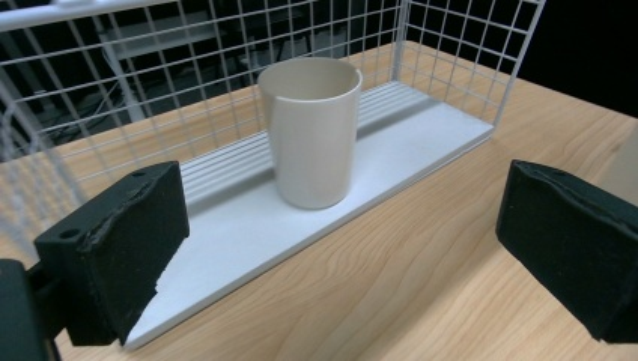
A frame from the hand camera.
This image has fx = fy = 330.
camera depth of the spot at <589, 227>: 6.3 cm.
extra camera distance the spot at <94, 33> compared to the spot at <367, 80>: 111.7 cm.
depth of the spot at <525, 169>: 7.7 cm.
camera proximity the spot at <91, 196> vs the spot at <285, 178>: The spot at <285, 178>.
